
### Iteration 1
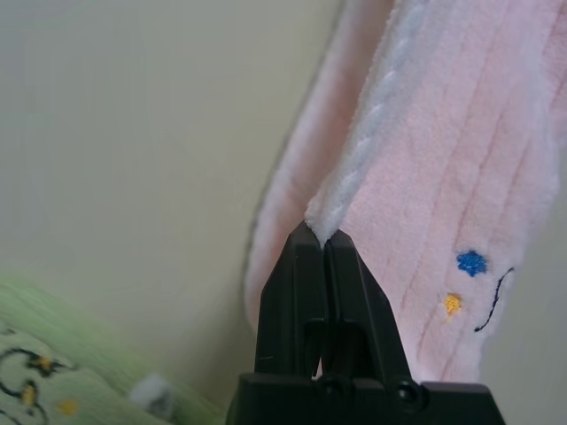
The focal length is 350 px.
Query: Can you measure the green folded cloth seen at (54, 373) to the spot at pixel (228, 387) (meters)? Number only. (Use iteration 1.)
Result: 0.079

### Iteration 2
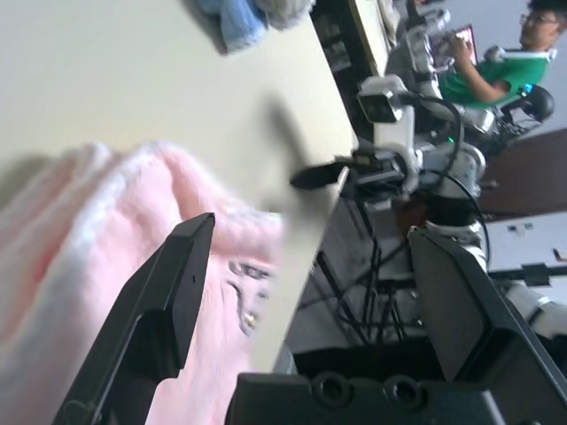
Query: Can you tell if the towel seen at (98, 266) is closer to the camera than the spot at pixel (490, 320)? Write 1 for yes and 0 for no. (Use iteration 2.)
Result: 0
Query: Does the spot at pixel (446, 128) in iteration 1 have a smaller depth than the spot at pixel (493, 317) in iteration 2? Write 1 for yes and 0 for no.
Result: 0

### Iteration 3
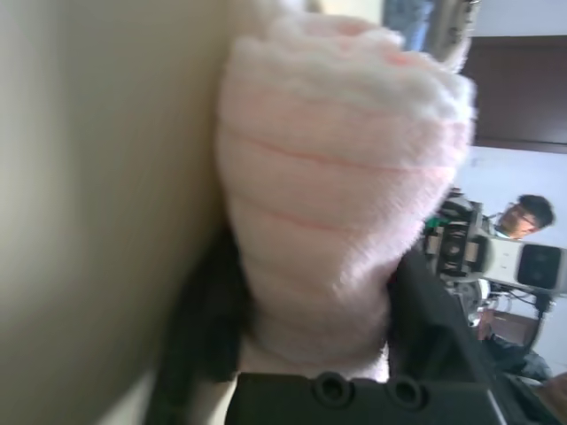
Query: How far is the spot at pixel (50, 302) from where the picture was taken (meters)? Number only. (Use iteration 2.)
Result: 0.132
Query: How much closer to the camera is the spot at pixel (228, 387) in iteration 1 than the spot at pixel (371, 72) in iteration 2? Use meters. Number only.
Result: 0.944
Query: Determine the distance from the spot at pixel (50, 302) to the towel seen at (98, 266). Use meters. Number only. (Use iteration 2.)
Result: 0.025
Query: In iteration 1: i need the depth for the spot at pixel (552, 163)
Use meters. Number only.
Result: 0.140
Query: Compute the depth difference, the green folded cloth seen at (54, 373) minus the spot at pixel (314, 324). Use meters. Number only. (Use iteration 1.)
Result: 0.074
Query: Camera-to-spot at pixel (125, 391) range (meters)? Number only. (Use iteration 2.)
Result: 0.066
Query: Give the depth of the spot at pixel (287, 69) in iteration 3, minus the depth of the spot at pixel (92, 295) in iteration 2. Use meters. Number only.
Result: -0.072
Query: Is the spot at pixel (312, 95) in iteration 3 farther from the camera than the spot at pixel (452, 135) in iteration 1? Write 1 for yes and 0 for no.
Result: 0
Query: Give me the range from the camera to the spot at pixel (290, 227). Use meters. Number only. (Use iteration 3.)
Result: 0.084
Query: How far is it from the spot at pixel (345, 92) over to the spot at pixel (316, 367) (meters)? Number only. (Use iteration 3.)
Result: 0.071
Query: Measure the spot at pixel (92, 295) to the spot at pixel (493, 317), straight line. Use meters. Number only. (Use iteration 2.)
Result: 0.147
